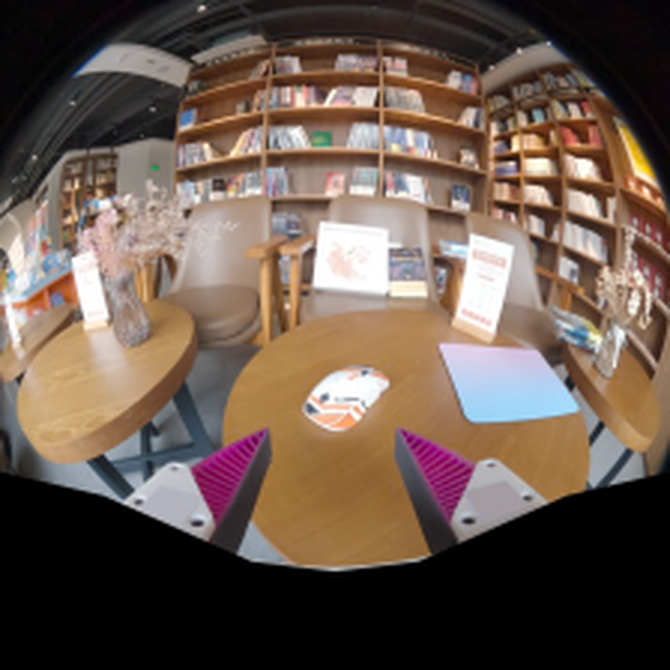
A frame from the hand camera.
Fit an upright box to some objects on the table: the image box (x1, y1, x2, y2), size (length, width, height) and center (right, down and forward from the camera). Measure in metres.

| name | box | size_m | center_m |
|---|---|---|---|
| white orange computer mouse | [302, 365, 389, 431] | [0.106, 0.060, 0.034] | [0.016, 0.078, 0.325] |

